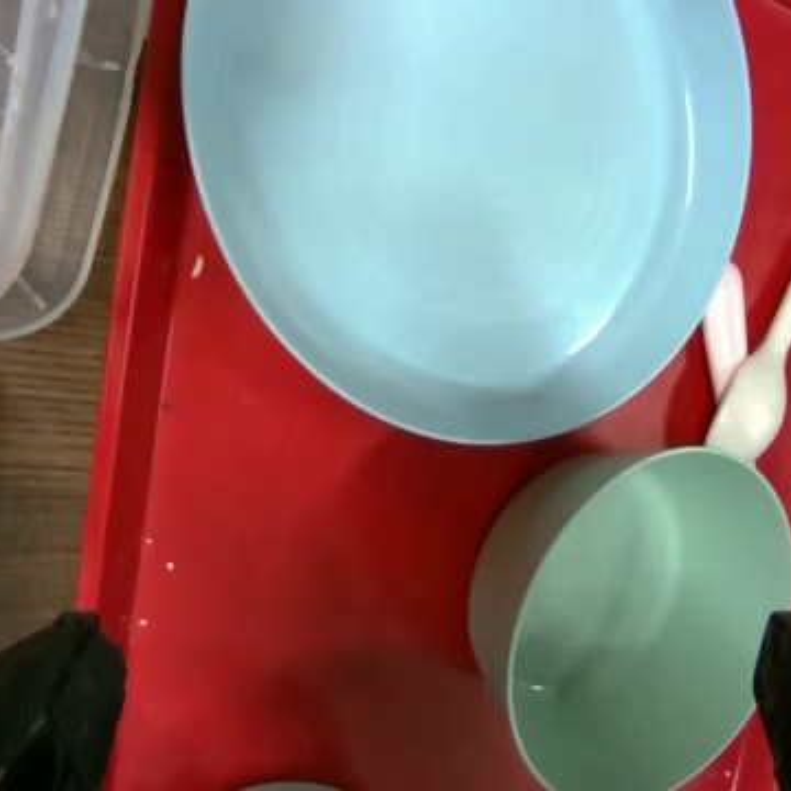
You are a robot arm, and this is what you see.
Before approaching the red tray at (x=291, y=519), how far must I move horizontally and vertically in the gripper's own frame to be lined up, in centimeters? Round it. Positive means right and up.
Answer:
-4, -5
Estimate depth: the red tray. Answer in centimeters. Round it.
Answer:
21
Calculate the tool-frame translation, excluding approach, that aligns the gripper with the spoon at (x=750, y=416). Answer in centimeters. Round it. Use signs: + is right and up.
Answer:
12, -5
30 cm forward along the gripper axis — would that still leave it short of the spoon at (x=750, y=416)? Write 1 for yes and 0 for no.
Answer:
0
